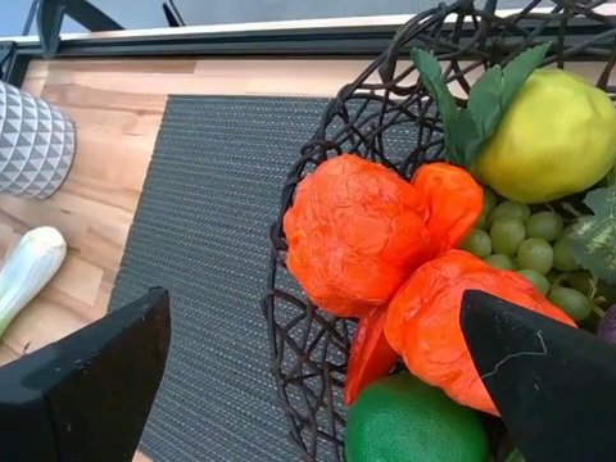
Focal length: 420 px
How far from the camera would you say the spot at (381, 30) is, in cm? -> around 34.1 centimeters
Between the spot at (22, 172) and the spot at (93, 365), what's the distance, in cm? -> around 51.1 centimeters
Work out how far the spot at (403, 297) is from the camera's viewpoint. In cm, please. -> around 18.7 centimeters
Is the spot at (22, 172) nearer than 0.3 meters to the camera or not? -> no
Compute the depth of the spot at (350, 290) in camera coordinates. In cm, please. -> around 19.2 centimeters
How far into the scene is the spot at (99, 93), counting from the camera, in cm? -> around 51.8 centimeters
